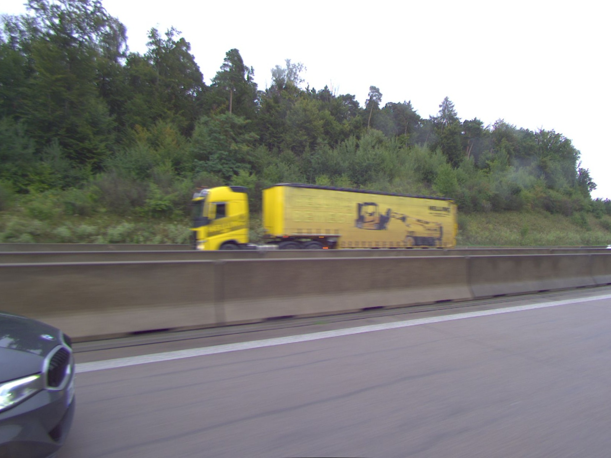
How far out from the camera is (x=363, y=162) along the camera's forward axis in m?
56.7

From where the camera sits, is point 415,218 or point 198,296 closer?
point 198,296

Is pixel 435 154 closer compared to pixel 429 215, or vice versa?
pixel 429 215

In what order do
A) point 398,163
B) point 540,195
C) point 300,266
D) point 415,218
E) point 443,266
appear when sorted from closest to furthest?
point 300,266
point 443,266
point 415,218
point 398,163
point 540,195

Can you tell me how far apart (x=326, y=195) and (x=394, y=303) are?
13.0 m

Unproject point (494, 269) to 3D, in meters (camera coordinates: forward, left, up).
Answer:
(9.39, -4.85, -1.00)

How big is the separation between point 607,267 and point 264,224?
14.2m

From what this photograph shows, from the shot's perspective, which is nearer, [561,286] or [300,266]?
[300,266]

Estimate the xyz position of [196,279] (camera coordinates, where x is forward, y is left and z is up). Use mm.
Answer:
(6034, 1715, -774)

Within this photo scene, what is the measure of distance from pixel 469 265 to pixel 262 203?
1181cm

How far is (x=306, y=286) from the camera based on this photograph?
22.6ft

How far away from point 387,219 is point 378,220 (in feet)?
2.07

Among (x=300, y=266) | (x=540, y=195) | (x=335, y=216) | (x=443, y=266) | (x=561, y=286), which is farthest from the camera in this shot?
(x=540, y=195)

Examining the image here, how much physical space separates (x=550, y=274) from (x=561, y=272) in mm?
618

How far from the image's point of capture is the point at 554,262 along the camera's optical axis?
10.9 metres

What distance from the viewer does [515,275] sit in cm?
984

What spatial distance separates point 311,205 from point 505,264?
11.7 meters

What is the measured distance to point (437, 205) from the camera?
80.0ft

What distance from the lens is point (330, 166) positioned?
180 ft

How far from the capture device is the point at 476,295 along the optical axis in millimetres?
8829

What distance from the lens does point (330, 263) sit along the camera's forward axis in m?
7.12

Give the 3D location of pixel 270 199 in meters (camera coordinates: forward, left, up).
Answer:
(19.09, 1.75, 1.44)

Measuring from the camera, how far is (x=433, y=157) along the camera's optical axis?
7003 cm
